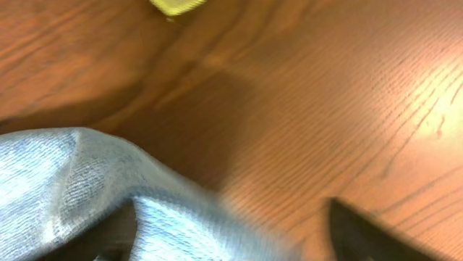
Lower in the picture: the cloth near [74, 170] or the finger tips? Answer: the finger tips
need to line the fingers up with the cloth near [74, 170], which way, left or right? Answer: left
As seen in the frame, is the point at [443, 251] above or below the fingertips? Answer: below
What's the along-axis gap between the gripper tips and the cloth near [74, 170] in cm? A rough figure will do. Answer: roughly 6 cm
